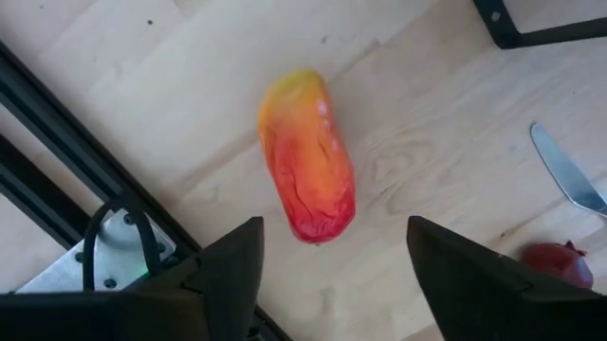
Camera-to-red-orange oval fruit range?
About 189 mm.

Whats the length of the red-orange oval fruit
Maybe 111 mm.

How wide must the gripper open to fit around the red-orange oval fruit?
50 mm, roughly.

